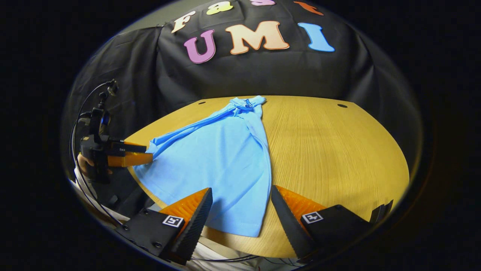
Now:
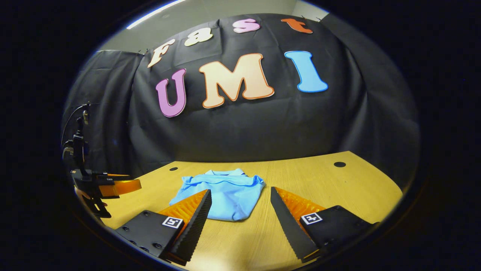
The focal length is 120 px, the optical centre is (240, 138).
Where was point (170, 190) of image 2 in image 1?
[202, 112]
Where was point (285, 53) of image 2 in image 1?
[298, 23]
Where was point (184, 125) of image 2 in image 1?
[212, 68]
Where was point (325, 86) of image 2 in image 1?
[332, 49]
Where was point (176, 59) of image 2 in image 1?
[202, 24]
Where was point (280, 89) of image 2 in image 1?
[294, 45]
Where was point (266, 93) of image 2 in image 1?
[283, 46]
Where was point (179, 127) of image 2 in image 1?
[208, 70]
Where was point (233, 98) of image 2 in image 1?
[256, 48]
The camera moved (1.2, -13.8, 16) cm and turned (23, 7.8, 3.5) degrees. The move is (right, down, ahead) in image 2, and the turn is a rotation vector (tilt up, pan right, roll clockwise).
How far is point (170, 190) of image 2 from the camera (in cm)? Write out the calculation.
Match in image 1: (202, 112)
Lens distortion: too large to triangulate
Estimated depth ≈ 36.8 cm
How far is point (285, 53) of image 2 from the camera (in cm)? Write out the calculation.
Match in image 1: (298, 23)
Lens distortion: too large to triangulate
Estimated depth ≈ 45.0 cm
